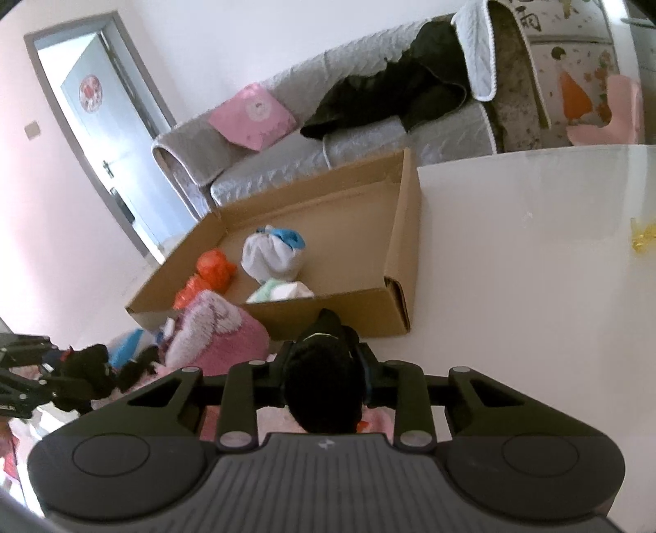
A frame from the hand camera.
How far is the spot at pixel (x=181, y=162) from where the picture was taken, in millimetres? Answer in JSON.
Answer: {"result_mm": 1184}
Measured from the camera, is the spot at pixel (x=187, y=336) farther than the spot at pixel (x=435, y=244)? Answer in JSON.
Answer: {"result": false}
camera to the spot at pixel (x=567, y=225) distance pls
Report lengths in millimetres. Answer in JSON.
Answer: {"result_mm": 197}
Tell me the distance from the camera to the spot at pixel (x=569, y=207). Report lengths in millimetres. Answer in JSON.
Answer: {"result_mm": 210}
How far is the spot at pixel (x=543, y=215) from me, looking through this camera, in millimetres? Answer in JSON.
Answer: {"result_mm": 219}
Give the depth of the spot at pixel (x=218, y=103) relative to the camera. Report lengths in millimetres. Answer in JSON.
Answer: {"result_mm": 1634}
